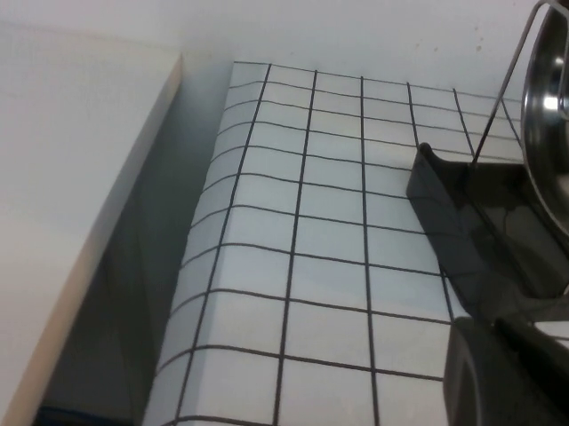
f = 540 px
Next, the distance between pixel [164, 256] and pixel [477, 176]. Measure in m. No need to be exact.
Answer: 0.53m.
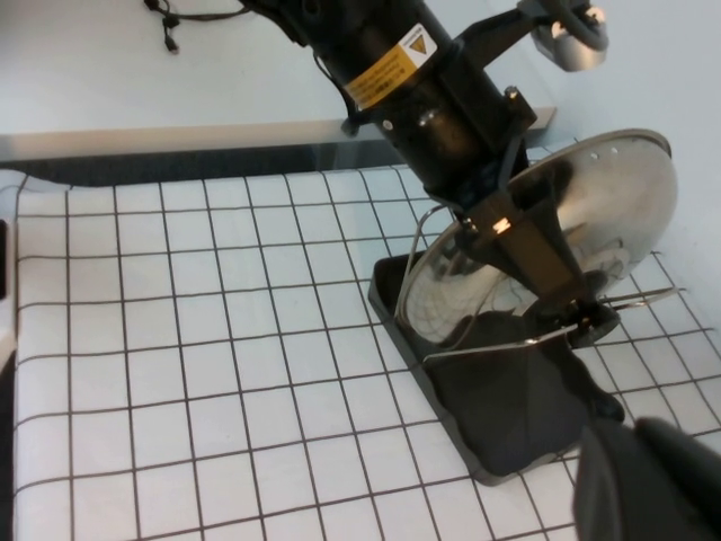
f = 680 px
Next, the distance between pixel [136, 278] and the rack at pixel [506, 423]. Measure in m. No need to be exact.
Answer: 0.33m.
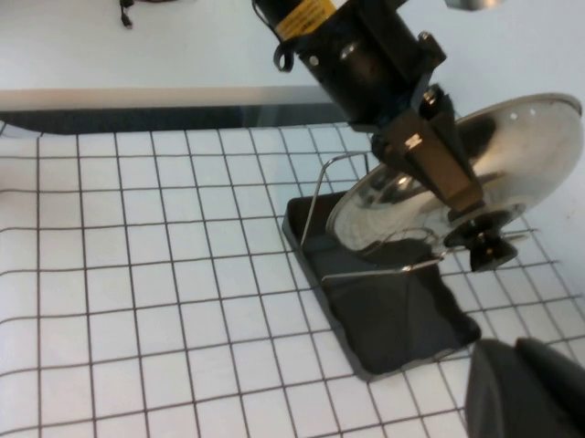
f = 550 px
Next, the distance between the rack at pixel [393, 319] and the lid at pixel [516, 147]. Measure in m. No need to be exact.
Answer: 0.24m.
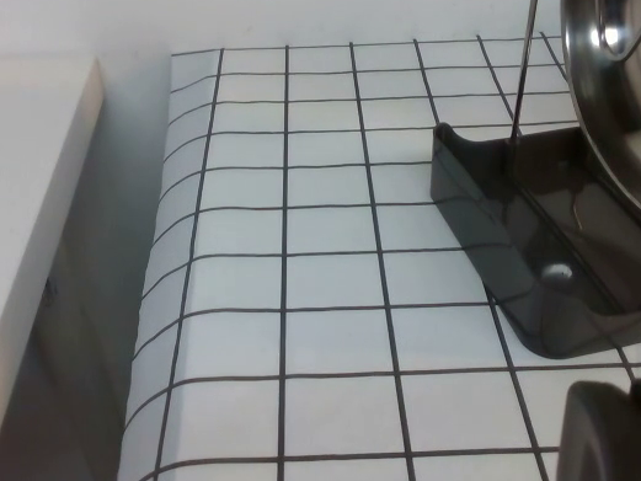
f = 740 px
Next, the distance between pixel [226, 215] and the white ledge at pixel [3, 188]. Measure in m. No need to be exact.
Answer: 0.15m.
